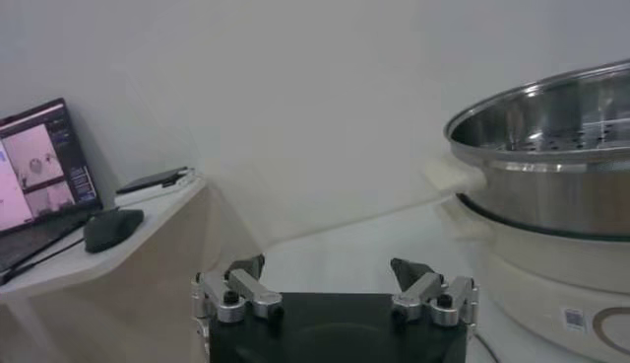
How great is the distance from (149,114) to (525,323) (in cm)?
74.7

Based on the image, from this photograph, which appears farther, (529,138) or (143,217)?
(143,217)

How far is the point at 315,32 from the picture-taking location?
2.007 feet

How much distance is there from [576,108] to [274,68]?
19.48 inches

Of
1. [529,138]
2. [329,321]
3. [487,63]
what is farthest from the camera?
[487,63]

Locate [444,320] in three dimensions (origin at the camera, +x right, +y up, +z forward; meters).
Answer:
(0.054, -0.058, 0.137)

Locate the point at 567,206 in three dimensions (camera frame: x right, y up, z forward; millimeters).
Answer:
(198, -19, 253)

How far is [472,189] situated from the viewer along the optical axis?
315 mm

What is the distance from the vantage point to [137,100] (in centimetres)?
68.9

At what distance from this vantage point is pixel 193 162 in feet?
2.366

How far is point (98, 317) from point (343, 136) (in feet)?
2.798

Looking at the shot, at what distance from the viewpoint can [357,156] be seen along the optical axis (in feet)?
2.229

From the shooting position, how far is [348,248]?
637 millimetres

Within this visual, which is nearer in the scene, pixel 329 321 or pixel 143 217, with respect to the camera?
pixel 329 321

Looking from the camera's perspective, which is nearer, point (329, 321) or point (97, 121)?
point (329, 321)

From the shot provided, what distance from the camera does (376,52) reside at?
2.010 ft

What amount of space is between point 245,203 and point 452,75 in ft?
1.661

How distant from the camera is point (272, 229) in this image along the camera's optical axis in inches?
29.70

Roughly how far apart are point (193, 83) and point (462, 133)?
0.527 metres

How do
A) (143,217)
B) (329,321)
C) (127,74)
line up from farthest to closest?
1. (127,74)
2. (143,217)
3. (329,321)

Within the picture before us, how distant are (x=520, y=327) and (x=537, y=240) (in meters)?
0.142

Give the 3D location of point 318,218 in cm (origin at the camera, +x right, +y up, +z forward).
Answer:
(0.4, -8.0, 73.3)

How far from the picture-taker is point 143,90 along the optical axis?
2.232 ft
